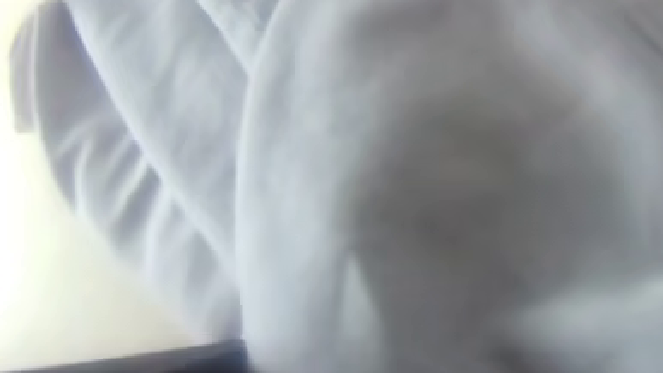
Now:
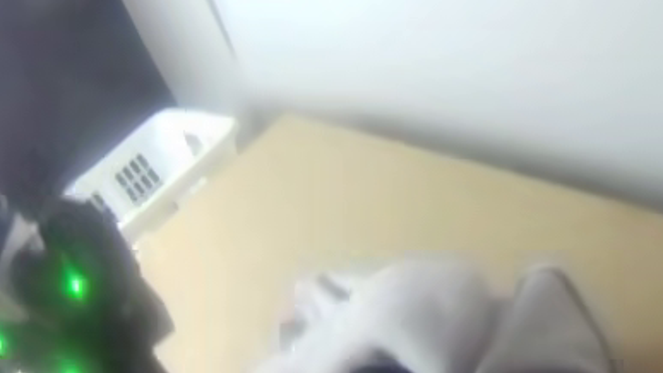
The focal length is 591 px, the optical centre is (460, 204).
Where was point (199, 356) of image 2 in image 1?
out of view
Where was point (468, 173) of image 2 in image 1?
out of view
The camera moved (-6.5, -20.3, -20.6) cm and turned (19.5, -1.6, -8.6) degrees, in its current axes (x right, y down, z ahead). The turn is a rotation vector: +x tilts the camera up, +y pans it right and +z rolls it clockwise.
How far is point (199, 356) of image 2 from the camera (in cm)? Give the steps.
Match in image 1: out of view, so can't triangulate
Depth by eye ≈ 58.5 cm
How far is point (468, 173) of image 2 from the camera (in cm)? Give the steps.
Match in image 1: out of view, so can't triangulate
Depth by eye ≈ 70.5 cm
